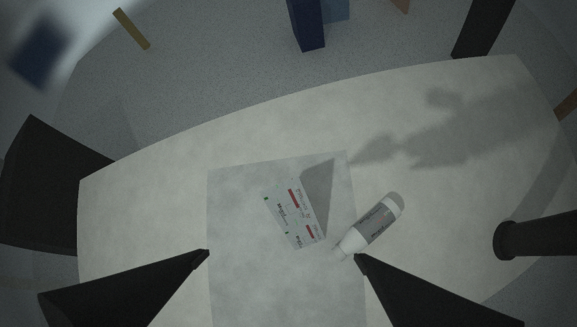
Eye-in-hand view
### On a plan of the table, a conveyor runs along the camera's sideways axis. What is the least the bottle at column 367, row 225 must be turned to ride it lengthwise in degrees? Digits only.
37

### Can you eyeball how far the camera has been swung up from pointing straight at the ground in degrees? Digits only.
23

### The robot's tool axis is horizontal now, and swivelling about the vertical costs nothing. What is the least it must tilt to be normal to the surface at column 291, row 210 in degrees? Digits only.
35

